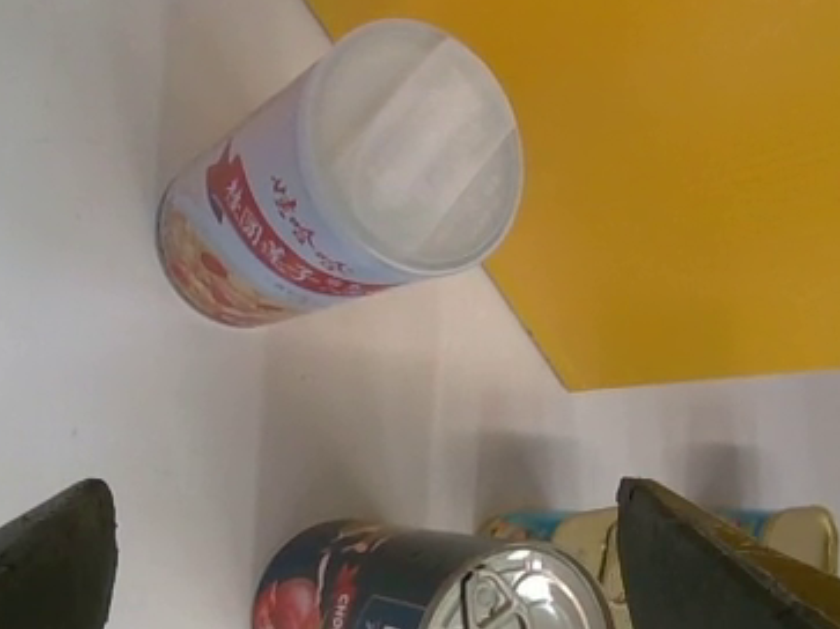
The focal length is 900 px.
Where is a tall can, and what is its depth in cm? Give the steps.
Location: (373, 179)
Opposite edges: (269, 101), (415, 280)
Size in the image = sqrt((415 - 269)^2 + (280 - 101)^2) = 231 px
Real size: about 6.0 cm
Depth = focal length * real size / size in the image = 900 * 6.0 / 231 = 23.4 cm
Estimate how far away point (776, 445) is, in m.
0.489
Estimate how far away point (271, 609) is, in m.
0.313
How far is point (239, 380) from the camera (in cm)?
32.9
